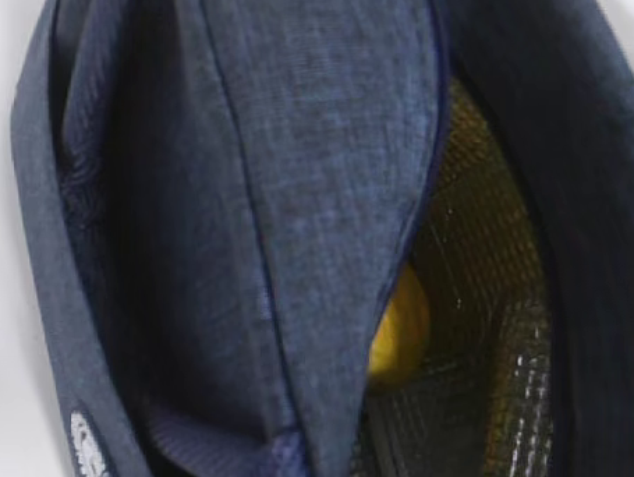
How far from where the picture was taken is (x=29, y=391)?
275 mm

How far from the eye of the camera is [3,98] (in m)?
0.302

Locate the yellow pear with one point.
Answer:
(397, 328)

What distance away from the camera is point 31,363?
278mm

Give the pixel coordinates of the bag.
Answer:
(283, 106)

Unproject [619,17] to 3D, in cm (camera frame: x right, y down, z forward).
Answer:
(19.4, -14.2, 44.9)

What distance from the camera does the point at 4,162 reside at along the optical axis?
295 millimetres

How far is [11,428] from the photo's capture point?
0.270 meters

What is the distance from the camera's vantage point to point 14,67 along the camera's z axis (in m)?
0.307

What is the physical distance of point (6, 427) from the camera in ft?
0.883

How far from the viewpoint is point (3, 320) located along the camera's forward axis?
0.279 m
